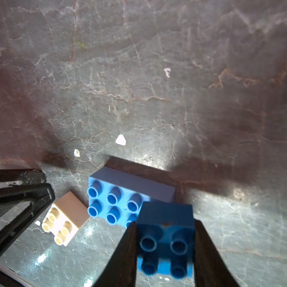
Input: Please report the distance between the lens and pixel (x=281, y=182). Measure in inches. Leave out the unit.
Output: 3.6
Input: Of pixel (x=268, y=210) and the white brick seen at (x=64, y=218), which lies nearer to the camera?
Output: pixel (x=268, y=210)
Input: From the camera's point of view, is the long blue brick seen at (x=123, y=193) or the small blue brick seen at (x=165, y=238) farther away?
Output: long blue brick
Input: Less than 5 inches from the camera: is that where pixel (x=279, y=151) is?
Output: yes
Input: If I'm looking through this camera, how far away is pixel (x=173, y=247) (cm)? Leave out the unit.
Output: 8.4
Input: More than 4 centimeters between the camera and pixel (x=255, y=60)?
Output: yes
